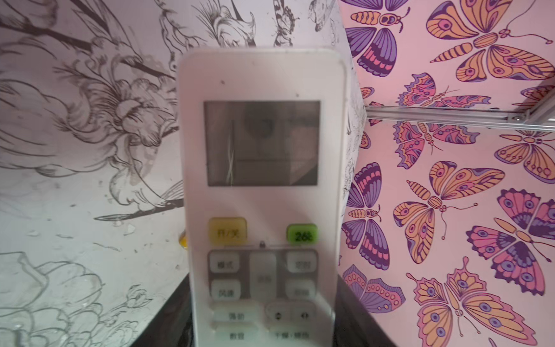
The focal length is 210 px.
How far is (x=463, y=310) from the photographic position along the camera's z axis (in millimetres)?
623

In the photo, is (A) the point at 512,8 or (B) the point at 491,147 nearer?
(A) the point at 512,8

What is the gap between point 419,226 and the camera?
0.697 m

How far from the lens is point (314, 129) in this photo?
0.203 ft

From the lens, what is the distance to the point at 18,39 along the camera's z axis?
85 mm

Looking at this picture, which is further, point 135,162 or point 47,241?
point 135,162

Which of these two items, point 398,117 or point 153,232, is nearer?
point 153,232

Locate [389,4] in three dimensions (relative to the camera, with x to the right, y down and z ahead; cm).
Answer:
(21.0, -29.7, 40.3)

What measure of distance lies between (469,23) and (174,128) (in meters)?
0.554

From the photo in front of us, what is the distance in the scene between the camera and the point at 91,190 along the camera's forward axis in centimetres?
12.1

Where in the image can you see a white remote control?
[260, 142]

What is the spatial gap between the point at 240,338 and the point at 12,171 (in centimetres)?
12.6

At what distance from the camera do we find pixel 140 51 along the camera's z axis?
0.128m

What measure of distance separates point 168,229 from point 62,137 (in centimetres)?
9.3

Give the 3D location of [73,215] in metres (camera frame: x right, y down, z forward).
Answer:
(-0.117, 0.023, 0.116)

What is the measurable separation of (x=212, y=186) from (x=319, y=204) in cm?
3.2

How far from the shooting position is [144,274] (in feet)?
0.531

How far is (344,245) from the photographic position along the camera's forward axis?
31.00 inches
